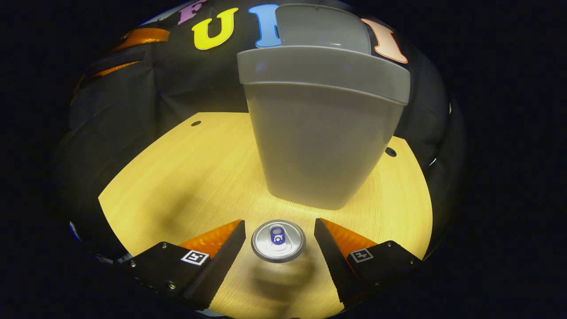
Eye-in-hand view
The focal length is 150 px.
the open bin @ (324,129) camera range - 139 mm
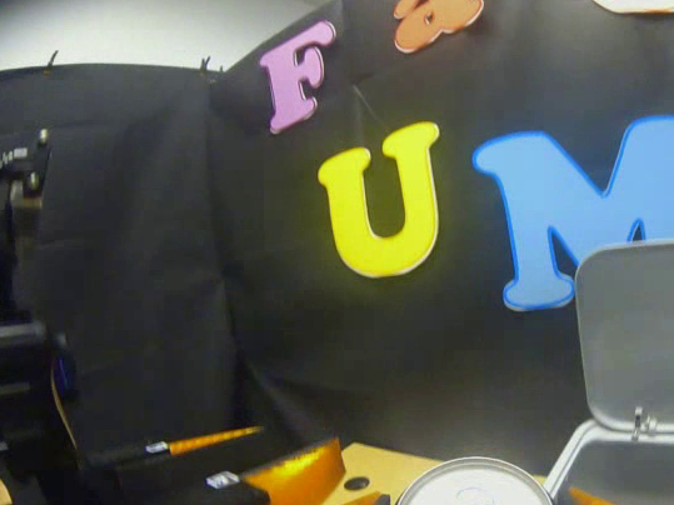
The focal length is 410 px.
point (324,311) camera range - 821 mm
